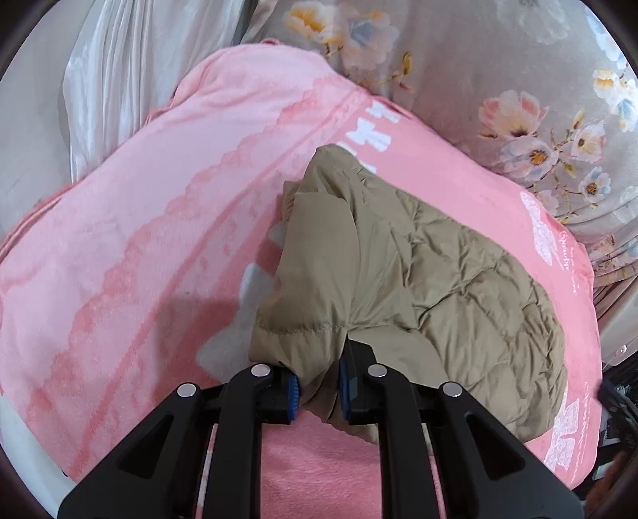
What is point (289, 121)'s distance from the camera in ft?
1.371

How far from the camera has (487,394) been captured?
175 millimetres

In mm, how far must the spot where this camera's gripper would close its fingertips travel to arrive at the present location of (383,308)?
81

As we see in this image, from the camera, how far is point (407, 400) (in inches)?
2.37

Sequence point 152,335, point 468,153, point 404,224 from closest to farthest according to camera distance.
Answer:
point 152,335
point 404,224
point 468,153

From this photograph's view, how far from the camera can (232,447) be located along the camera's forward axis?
0.044 m

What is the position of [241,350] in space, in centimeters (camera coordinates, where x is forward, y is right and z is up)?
(19.9, -6.8, -8.1)

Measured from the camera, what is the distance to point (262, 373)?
0.074m

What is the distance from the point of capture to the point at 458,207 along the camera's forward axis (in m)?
0.427

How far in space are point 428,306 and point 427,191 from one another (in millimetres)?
293

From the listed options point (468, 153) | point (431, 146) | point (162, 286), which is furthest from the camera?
point (468, 153)

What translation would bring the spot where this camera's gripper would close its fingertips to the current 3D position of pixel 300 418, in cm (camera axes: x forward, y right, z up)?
(4.6, -1.5, -10.1)

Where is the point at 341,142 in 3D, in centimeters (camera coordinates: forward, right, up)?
(42.4, 4.3, 21.9)

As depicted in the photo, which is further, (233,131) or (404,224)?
(233,131)

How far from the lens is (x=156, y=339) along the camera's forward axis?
179 mm

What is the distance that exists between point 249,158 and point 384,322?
0.973 ft

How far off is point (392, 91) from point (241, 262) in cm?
63.2

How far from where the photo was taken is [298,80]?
416 mm

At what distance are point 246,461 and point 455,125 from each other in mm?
769

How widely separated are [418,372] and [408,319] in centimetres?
4.7

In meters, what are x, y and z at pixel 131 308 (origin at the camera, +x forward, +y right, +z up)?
(0.185, -0.183, -0.048)

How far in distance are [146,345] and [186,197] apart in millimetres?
184

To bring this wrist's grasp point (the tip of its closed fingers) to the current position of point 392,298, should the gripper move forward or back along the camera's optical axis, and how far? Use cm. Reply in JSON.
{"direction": "forward", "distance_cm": 6.9}

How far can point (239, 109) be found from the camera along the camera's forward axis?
392mm

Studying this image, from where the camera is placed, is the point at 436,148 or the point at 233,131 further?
the point at 436,148

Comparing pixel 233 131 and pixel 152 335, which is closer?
pixel 152 335

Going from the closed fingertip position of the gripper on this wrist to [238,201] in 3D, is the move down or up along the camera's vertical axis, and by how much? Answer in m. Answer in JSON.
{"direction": "up", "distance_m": 0.107}
